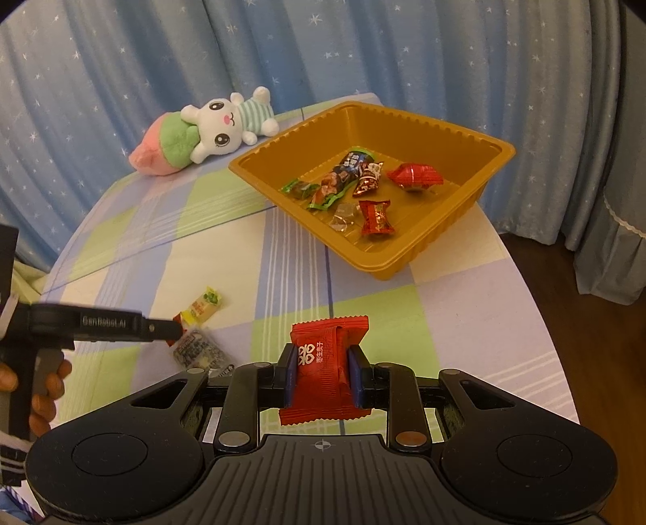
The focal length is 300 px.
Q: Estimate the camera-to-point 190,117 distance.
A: about 50 cm
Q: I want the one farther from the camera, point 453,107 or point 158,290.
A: point 453,107
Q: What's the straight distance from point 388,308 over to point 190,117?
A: about 54 cm
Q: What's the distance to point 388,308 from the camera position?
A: about 24 cm
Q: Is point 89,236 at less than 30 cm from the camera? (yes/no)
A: no
